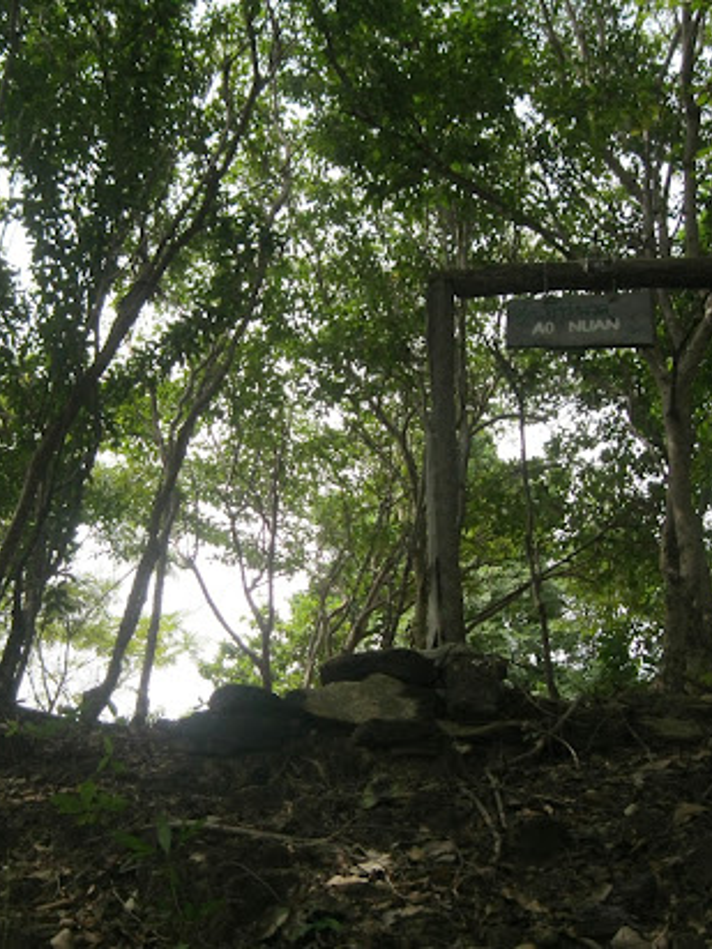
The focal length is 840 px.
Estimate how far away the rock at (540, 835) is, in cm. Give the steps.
Edge pixels: (509, 838), (572, 838)
True size ≈ 24.0 cm
Size in pixels = 572 − 509 = 63 px
Distance from the camera = focal length × true size ÷ size in pixels = 840 × 24.0 ÷ 63 = 320.0 cm
